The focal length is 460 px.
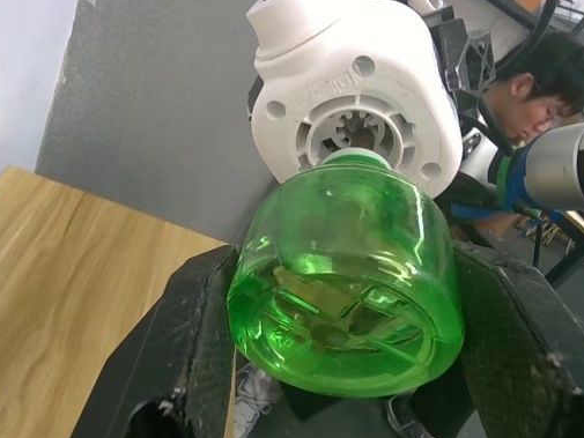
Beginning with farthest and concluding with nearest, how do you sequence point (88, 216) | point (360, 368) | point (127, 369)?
point (88, 216) → point (360, 368) → point (127, 369)

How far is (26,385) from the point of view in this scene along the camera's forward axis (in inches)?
13.35

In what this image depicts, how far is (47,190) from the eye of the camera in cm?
52.0

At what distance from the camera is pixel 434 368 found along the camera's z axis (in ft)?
0.276

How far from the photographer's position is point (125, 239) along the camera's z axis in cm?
51.3

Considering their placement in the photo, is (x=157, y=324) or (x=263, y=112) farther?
(x=263, y=112)

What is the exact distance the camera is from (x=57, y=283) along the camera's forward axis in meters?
0.425

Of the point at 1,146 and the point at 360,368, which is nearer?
the point at 360,368

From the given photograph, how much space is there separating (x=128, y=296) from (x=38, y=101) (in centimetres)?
34.6

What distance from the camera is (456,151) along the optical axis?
0.119 meters

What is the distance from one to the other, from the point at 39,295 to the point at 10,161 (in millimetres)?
263

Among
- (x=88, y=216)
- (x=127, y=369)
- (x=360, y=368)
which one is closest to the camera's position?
(x=127, y=369)

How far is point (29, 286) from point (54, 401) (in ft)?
0.391

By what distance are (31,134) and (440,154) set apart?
66.1cm

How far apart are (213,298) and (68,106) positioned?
751 millimetres

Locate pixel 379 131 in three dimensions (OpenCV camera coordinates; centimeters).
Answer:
(2.3, -2.3, 11.8)

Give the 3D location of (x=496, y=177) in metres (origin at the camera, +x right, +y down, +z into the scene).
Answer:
(0.167, -0.034, 0.367)

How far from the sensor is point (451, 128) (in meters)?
0.116

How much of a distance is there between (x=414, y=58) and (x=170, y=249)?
46.3 centimetres

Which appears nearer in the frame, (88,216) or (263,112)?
(263,112)

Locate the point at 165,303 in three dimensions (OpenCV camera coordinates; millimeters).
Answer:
(-20, 13, 73)

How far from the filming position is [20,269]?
41.8 centimetres

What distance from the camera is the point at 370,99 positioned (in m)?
0.114
